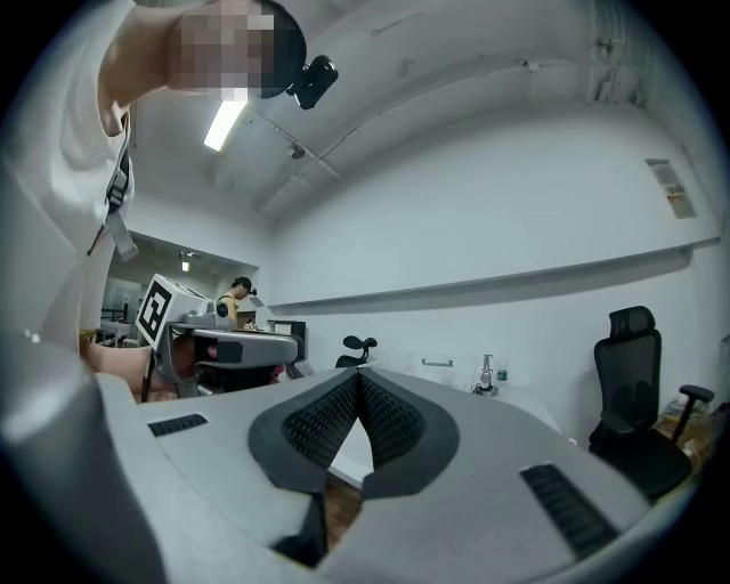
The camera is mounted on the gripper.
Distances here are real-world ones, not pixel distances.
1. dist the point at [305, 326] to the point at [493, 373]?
6.5 feet
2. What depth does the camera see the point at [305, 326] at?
6.9 feet
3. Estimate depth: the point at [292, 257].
8.0 feet
